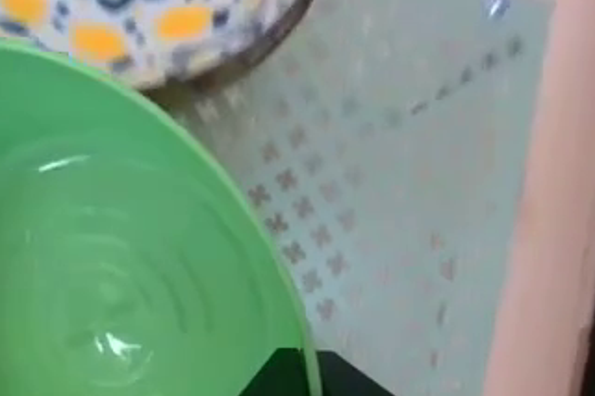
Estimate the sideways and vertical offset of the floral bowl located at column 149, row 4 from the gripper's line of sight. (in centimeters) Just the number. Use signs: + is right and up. [-4.0, +6.8]
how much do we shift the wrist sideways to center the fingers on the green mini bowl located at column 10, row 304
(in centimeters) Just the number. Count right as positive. -6.7
